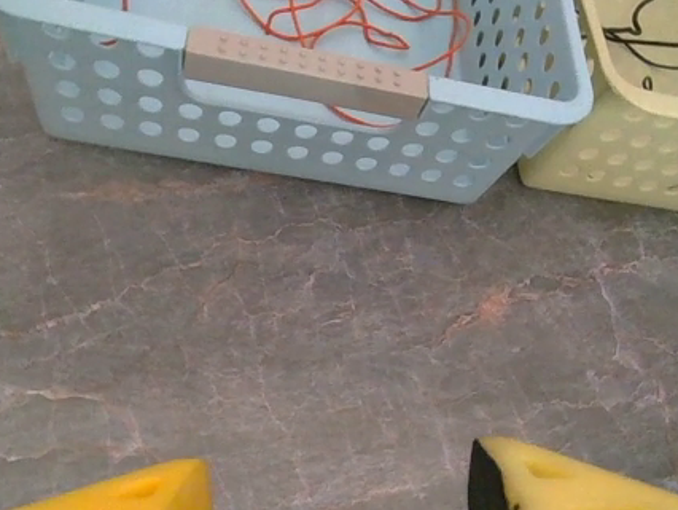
Prompt: Let me know whether the blue basket located at (309, 126) is farther from the camera than 50 cm.
Response: No.

Prompt: For this image, determine the depth of the spot at (543, 353). Use centimeters. A rough figure will do.
Response: 27 cm.

Prompt: The yellow-green basket located at (658, 160) is how far from the camera, in centimeters? A rough figure will do.
Response: 28 cm.

Prompt: In this image, which is closer: the spot at (518, 394) or the spot at (664, 203)?
Response: The spot at (518, 394).

Prompt: Can you tell me which is farther away, the spot at (562, 305) or the spot at (428, 491)?
Response: The spot at (562, 305).

Prompt: Judging from the image, how far is the spot at (518, 394) from the yellow-green basket located at (658, 160), in centimeters? A rough figure will do.
Response: 12 cm.

Prompt: The spot at (185, 48) is less than 40 cm from camera, true?
Response: Yes.

Prompt: What depth would a depth sensor at the camera report for the spot at (662, 43), in centimeters? A rough figure will do.
Response: 38 cm.

